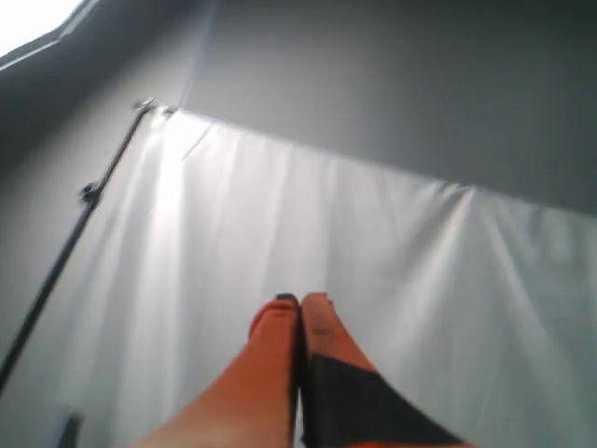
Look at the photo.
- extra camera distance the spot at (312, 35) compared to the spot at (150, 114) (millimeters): 156
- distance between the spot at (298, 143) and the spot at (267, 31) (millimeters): 257
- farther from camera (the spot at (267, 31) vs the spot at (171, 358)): spot at (267, 31)
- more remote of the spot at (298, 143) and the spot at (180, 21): spot at (180, 21)
